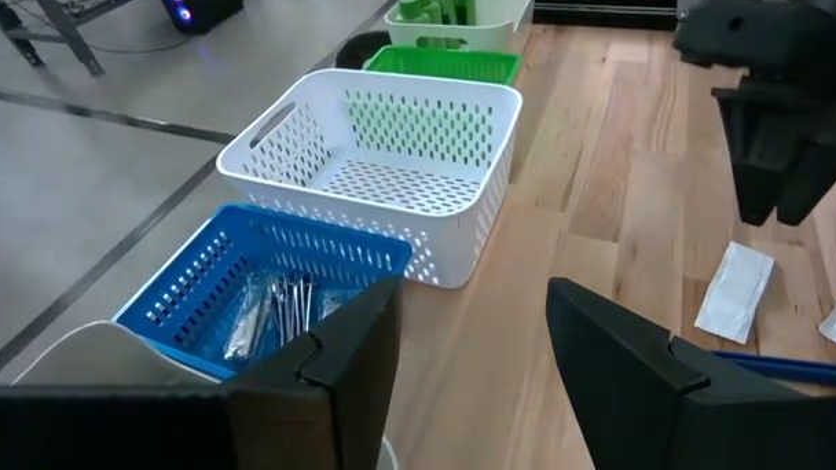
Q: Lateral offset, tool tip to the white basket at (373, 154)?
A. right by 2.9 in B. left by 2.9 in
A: B.
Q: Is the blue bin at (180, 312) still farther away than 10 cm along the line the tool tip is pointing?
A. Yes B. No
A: A.
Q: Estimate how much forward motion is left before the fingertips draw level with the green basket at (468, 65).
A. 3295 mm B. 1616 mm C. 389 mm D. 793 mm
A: C.
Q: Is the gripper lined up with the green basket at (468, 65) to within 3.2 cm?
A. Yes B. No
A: B.
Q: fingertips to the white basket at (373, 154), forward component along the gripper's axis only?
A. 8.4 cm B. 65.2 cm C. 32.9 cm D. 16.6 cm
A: C.
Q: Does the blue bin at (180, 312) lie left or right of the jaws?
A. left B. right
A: A.
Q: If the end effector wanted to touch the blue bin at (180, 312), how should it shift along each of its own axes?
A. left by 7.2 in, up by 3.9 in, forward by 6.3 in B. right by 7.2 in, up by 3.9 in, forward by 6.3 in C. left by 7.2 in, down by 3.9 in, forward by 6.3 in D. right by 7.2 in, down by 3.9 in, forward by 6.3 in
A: C.
